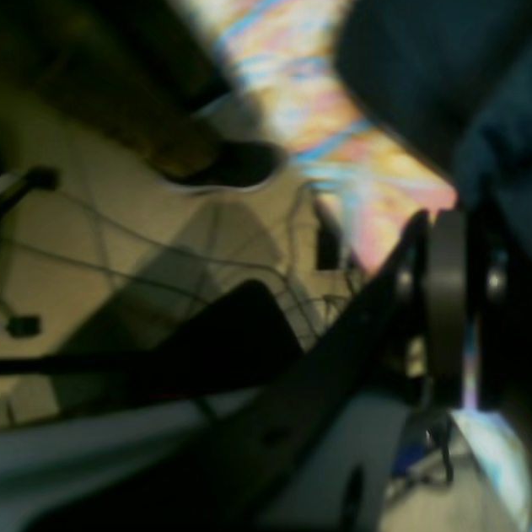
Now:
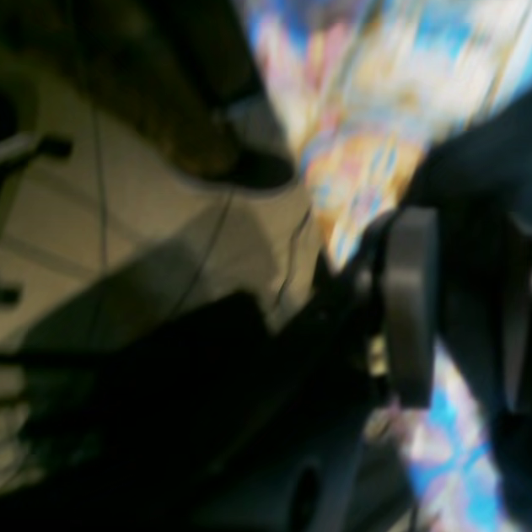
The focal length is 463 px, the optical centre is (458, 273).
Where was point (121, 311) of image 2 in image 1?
[137, 323]
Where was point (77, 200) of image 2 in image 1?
[74, 224]
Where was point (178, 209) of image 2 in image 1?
[172, 215]
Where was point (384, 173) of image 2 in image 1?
[310, 33]
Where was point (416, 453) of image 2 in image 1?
hidden
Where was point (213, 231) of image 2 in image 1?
[209, 229]
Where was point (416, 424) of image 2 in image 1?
hidden
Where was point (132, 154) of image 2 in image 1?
[117, 169]
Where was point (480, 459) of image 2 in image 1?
hidden
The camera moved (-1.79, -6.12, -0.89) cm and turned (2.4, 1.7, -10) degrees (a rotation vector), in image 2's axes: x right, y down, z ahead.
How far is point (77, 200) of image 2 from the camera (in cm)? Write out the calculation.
In image 1: (74, 224)
Lens distortion: small
With the camera's turn undone = (74, 224) rotated by (-2.4, -1.7, 10) degrees = (66, 174)
Disparity in y = 174 - 200 = -26 px
Pixels from centre = 174 - 273 = -99 px
Depth = (focal length * move down - pixels from centre * move ahead) / disparity = (463 * (-6.12) - (-99) * (-0.89)) / (-26) = (-2833.56 - 88.11) / (-26) = -2921.67 / (-26) = 112.4 cm
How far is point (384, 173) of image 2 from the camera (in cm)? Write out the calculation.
In image 1: (310, 33)
Lens distortion: small
With the camera's turn undone = (310, 33) rotated by (-2.4, -1.7, 10) degrees = (340, 32)
Disparity in y = 32 - 173 = -141 px
Pixels from centre = 32 - 273 = -241 px
Depth = (focal length * move down - pixels from centre * move ahead) / disparity = (463 * (-6.12) - (-241) * (-0.89)) / (-141) = (-2833.56 - 214.49) / (-141) = -3048.05 / (-141) = 21.6 cm
